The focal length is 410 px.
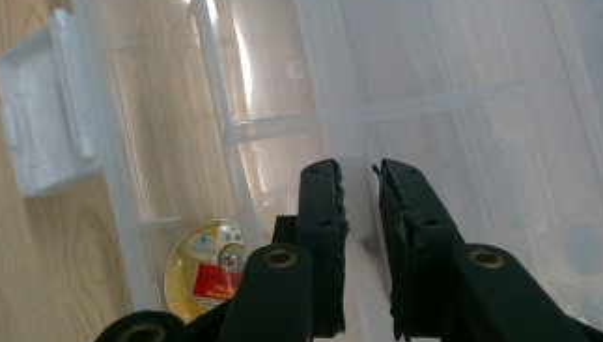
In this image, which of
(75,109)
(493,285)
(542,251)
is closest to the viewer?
(493,285)

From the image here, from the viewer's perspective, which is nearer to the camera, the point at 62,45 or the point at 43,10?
the point at 62,45

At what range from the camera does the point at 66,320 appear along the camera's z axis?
0.231 meters

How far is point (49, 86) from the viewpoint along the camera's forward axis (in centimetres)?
18.3

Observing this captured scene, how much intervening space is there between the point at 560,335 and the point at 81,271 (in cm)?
24.8

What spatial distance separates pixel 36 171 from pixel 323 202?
6.07 inches

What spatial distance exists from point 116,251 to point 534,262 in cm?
22.8

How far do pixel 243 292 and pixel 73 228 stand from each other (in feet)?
0.706

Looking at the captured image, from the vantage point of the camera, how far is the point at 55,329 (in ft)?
0.750

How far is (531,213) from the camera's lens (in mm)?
192

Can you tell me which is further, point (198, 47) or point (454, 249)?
point (198, 47)

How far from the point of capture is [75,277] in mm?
236

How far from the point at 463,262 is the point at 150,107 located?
240 millimetres

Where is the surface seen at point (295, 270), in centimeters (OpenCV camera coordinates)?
(-0.1, 1.7, 6.8)

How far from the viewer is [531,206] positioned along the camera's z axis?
0.631ft

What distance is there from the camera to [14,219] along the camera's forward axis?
9.15 inches

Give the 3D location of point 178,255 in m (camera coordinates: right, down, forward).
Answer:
(-0.068, 0.047, 0.231)

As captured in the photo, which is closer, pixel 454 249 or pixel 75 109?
pixel 454 249

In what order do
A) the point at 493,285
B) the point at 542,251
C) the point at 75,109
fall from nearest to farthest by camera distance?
the point at 493,285
the point at 75,109
the point at 542,251

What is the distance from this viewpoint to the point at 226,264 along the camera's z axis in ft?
0.775

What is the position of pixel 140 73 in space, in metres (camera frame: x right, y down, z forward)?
(-0.104, -0.063, 0.267)

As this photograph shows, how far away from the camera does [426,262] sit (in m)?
0.075

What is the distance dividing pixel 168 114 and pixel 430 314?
0.754 feet
